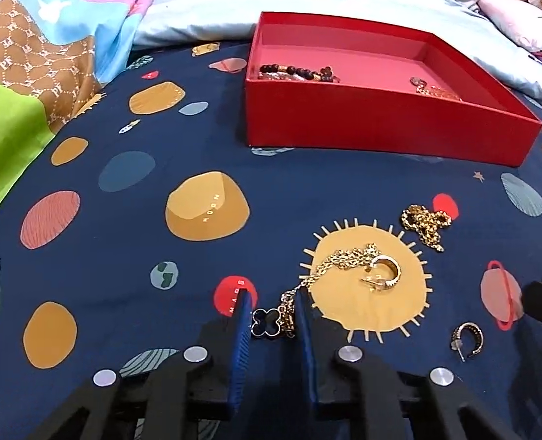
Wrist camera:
Q1. Estimate, in the real 3D scene, the distance from the blanket at column 115, row 243 to pixel column 77, row 269.
1: 1.6 centimetres
2: 2.6 centimetres
A1. 2

Q2. What's the z-distance of the red box at column 380, row 131 from the camera?
1: 18.4 centimetres
2: 64.7 centimetres
3: 34.5 centimetres
A2. 1

Q3. From the camera, how far is the blanket at column 115, row 243?
1: 110.6 centimetres
2: 56.4 centimetres
3: 28.8 centimetres
4: 14.7 centimetres
A3. 4

Q4. What is the depth value of pixel column 507, row 378?
1: 19.0 centimetres
2: 9.8 centimetres
3: 37.0 centimetres
A4. 2

Q5. For this image, determine the depth of pixel column 77, row 269.
1: 4.3 centimetres
2: 6.3 centimetres
3: 13.5 centimetres
4: 9.2 centimetres
A5. 3

Q6. Tell me the distance from the camera to pixel column 129, row 299.
1: 12.6 centimetres
2: 7.1 centimetres
A6. 1

